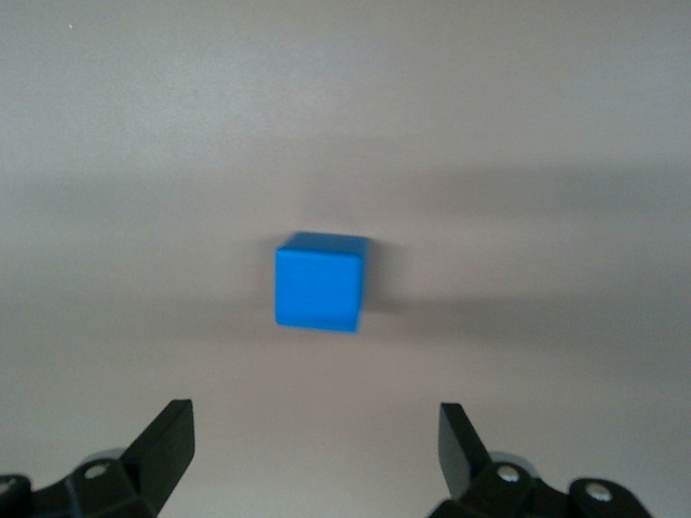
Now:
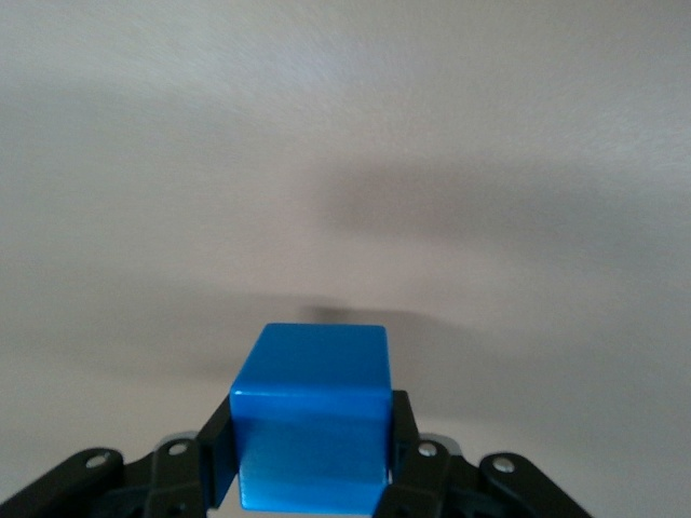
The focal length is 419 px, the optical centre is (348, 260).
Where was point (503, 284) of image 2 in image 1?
[464, 209]
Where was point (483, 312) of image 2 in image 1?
[455, 232]
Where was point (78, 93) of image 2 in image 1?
[159, 138]
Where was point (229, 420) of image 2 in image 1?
on the gripper
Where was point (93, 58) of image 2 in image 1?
[166, 113]
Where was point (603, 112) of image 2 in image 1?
[502, 78]
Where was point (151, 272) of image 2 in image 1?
[222, 250]
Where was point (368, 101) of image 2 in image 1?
[346, 104]
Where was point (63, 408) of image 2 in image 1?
[174, 364]
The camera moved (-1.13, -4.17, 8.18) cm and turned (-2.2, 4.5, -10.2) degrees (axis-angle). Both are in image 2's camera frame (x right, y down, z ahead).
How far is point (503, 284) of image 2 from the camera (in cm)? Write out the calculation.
Same point in image 1: (464, 209)
Lens distortion: small
With the camera's turn undone = (464, 209) rotated by (2.2, -4.5, 10.2) degrees = (438, 212)
Disparity in y = 212 - 284 = -72 px
Pixels from centre = 212 - 260 = -48 px
Depth = (focal length * move down - pixels from centre * move ahead) / disparity = (419 * (-4.17) - (-48) * 8.18) / (-72) = (-1747.23 - (-392.64)) / (-72) = -1354.59 / (-72) = 18.8 cm
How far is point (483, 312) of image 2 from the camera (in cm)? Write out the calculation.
Same point in image 1: (455, 232)
Lens distortion: small
With the camera's turn undone = (455, 232) rotated by (2.2, -4.5, 10.2) degrees = (426, 233)
Disparity in y = 233 - 312 = -79 px
Pixels from centre = 233 - 260 = -27 px
Depth = (focal length * move down - pixels from centre * move ahead) / disparity = (419 * (-4.17) - (-27) * 8.18) / (-79) = (-1747.23 - (-220.86)) / (-79) = -1526.37 / (-79) = 19.3 cm
